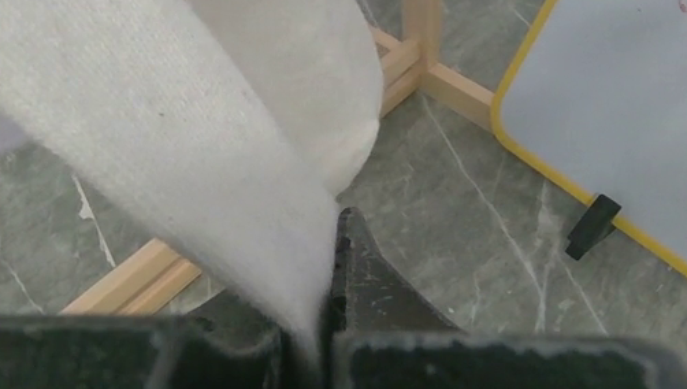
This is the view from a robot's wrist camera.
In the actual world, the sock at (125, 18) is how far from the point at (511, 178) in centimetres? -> 33.9 cm
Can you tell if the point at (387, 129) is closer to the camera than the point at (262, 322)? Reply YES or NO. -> NO
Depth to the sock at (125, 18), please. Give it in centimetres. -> 6.5 cm
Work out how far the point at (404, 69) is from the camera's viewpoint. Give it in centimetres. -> 39.6 cm
